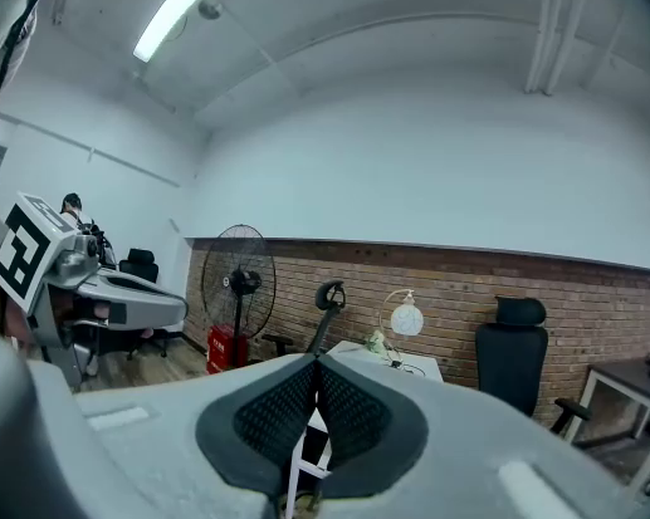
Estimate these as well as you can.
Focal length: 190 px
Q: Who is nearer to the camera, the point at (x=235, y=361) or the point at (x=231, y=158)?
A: point at (x=235, y=361)
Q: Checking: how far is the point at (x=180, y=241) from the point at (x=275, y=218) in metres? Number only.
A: 1.72
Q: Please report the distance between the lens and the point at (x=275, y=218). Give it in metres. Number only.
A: 1.54
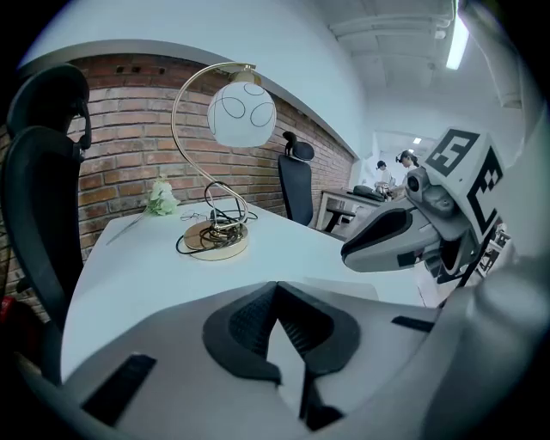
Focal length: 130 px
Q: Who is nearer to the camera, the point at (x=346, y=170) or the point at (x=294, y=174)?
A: point at (x=294, y=174)
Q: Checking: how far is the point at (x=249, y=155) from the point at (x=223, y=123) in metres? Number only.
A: 0.61
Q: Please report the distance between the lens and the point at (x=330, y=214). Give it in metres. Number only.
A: 2.18
